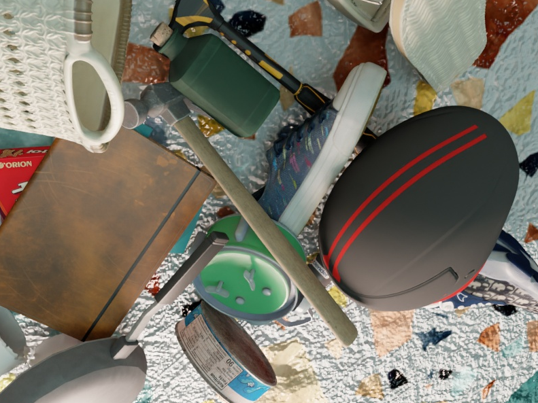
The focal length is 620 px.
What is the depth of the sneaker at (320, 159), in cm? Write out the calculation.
Edge pixels: (371, 62), (270, 217)
Physical size across the line of sight: about 19.8 cm
Size in the image = sqrt((371 - 270)^2 + (217 - 62)^2) = 185 px
Distance = focal length * physical size / size in the image = 620 * 19.8 / 185 = 66.4 cm
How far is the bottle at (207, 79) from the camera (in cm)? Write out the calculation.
Edge pixels: (156, 28), (264, 121)
Physical size across the line of sight: about 13.9 cm
Size in the image = sqrt((264 - 156)^2 + (121 - 28)^2) = 143 px
Distance = focal length * physical size / size in the image = 620 * 13.9 / 143 = 60.3 cm
